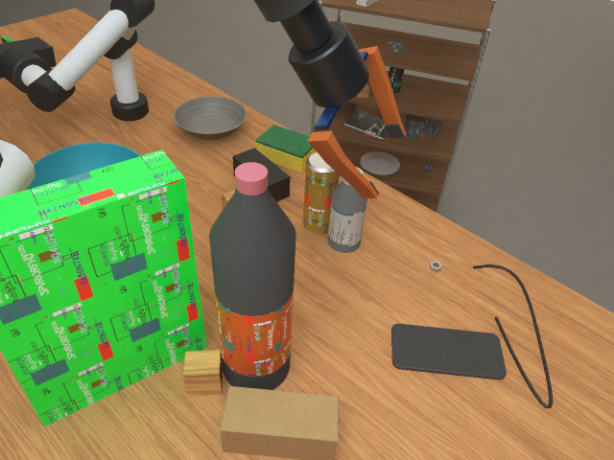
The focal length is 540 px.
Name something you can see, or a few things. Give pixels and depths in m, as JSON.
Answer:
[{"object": "box", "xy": [98, 283], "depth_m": 0.543}, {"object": "phone", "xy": [447, 352], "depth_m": 0.722}, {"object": "can", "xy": [318, 195], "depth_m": 0.832}, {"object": "sponge", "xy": [285, 148], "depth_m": 1.006}]

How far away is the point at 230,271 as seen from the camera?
527 millimetres

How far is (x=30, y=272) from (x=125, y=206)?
0.337 ft

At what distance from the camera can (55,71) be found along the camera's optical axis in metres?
0.960

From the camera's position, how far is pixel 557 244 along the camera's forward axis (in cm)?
216.8

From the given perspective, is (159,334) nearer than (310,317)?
Yes

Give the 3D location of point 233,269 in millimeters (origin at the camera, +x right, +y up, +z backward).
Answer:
(-71, -39, -523)

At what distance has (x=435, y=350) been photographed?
0.724 m

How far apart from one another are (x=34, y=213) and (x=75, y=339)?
0.533 ft

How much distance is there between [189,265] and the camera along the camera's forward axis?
1.982 feet

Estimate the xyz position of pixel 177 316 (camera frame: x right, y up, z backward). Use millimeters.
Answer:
(-156, -104, -644)

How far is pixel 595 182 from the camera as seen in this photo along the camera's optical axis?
249.7 centimetres

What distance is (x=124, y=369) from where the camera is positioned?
0.646m

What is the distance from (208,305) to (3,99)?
0.756 m

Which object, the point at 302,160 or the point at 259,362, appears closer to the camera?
the point at 259,362

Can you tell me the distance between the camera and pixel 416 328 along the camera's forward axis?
0.750 metres

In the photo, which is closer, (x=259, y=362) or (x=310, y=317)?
(x=259, y=362)

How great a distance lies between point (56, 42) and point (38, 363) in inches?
42.89
